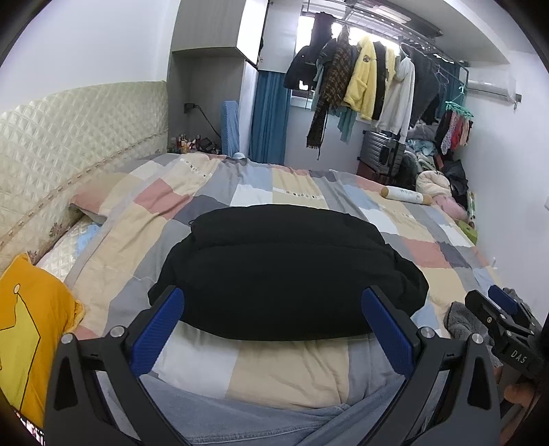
Locate a folded black garment and estimate the distance from the camera (cm). Don't guess: give "missing" if it isn't shown. Answer: 288,274, 33.5 centimeters
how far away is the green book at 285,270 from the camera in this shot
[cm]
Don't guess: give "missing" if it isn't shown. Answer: missing
is the camera less than 10 centimeters away from the bed at 298,370
Don't guess: give "missing" if it isn't shown. Answer: no
What is the depth value of pixel 133,145 (cm)? Answer: 85.3
More than 200 centimeters between the camera and pixel 434,251? Answer: no
